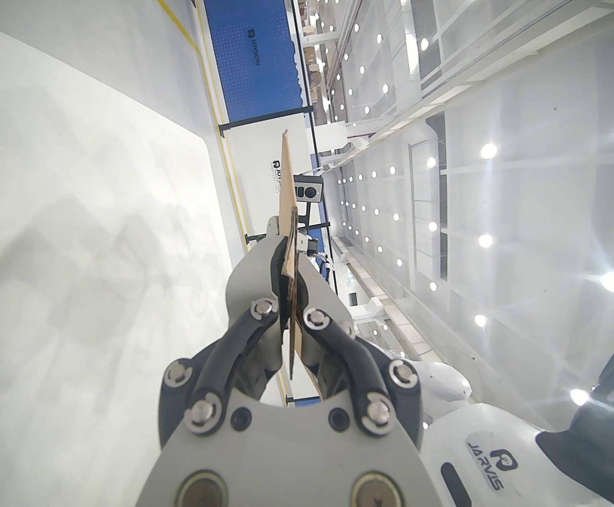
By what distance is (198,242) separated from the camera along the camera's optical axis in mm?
500

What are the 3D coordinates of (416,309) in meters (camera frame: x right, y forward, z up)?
(3.027, 5.589, -1.283)

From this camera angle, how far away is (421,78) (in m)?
4.177

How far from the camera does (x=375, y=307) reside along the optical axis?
20.809ft

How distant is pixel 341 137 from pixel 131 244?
5.850m

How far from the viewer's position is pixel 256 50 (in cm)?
250.5

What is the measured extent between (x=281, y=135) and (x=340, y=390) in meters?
3.096

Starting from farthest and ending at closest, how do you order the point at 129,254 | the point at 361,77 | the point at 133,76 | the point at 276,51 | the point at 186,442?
the point at 361,77 → the point at 276,51 → the point at 133,76 → the point at 129,254 → the point at 186,442

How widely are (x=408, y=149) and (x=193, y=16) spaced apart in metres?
4.628

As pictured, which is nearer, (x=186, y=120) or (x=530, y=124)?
(x=186, y=120)

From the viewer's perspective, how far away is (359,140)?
19.016ft

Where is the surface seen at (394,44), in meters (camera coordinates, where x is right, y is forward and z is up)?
(2.015, 4.310, 4.254)

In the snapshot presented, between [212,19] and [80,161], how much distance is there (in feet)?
11.560

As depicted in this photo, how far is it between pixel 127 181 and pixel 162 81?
190.9cm

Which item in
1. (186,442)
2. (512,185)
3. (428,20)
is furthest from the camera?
(428,20)

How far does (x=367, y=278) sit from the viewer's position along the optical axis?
7.004 meters

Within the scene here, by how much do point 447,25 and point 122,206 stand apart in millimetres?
5485

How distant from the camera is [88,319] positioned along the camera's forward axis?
222 millimetres

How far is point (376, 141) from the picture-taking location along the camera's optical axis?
591.0cm

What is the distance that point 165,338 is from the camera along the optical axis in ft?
1.137

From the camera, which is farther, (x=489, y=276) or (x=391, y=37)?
(x=391, y=37)

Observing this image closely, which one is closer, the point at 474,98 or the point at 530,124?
the point at 530,124

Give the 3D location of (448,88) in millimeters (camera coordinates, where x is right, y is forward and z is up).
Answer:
(2472, 3442, 2697)
